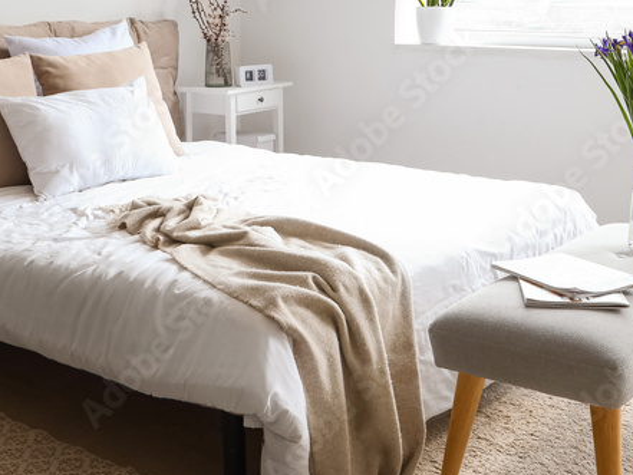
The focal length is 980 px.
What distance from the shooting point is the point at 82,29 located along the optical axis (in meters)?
3.97

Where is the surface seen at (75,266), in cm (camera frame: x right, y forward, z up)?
(-60, 242, -7)

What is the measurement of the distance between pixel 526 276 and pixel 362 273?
1.21 ft

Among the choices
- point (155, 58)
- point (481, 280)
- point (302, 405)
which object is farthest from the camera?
point (155, 58)

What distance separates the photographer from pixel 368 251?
7.90 ft

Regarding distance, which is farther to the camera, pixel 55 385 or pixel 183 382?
pixel 55 385

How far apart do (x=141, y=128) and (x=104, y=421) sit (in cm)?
112

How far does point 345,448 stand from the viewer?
6.97 feet

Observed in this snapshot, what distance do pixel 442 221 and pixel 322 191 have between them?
1.62 feet

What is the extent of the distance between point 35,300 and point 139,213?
417mm

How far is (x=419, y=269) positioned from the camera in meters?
2.46

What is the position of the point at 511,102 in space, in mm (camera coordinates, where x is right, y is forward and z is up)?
(841, 4285, 588)

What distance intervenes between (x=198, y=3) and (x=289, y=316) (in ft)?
9.80

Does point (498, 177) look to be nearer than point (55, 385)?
No

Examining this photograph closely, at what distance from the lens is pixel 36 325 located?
245 centimetres

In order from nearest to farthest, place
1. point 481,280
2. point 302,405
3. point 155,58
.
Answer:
point 302,405, point 481,280, point 155,58

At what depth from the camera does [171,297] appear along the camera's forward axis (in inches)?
86.9

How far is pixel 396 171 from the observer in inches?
137

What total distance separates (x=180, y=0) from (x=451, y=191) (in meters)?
2.10

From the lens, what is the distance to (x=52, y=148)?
10.1 ft

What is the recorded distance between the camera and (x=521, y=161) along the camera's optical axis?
4.33 metres

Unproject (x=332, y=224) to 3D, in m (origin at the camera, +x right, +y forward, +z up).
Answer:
(0.04, 2.68, 0.04)

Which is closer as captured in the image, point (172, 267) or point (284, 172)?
point (172, 267)
